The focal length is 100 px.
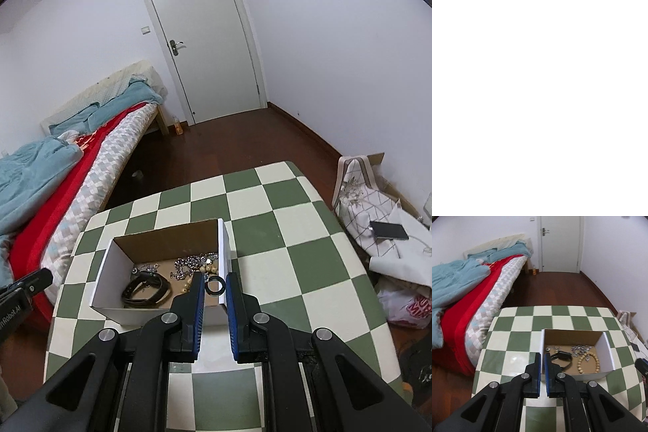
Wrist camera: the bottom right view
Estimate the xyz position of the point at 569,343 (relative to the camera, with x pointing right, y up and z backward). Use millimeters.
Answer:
(90, -58, -299)

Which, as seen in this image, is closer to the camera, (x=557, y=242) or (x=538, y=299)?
(x=538, y=299)

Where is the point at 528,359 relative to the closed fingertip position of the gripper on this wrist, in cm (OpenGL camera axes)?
(-3.7, -6.2, -15.5)

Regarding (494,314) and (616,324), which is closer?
(616,324)

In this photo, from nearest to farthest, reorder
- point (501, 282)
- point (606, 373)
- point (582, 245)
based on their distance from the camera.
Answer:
point (606, 373) < point (501, 282) < point (582, 245)

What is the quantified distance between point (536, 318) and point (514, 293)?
1.198 metres

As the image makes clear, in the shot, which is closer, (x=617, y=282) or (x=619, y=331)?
(x=619, y=331)

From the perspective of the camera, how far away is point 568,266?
1976mm

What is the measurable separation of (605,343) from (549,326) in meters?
0.202

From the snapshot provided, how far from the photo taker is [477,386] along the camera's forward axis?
215 mm

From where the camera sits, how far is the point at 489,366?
26.4cm

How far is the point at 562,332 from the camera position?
0.270 meters

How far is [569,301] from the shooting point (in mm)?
1268

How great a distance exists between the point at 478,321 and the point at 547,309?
30.7 cm

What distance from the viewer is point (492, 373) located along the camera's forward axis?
0.819ft

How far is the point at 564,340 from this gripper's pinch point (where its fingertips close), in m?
0.179

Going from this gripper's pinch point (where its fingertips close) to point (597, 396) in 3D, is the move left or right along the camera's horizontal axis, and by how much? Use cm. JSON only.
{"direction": "right", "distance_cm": 3.4}

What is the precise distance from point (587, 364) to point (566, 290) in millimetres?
1372

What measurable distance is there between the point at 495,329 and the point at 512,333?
3.00 inches

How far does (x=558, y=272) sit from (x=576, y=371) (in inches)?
88.45

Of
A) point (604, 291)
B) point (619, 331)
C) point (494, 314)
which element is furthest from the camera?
point (604, 291)

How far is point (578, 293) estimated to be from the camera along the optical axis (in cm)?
141.6

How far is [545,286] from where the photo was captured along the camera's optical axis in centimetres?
156.5

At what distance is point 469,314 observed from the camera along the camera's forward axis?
1.222 ft

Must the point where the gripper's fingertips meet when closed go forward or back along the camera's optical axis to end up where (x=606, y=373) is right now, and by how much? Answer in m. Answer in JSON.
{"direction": "forward", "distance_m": 0.052}

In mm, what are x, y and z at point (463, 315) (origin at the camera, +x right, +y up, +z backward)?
(-344, 41, -362)

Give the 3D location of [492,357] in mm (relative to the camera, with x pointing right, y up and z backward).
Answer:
(-152, -106, -286)
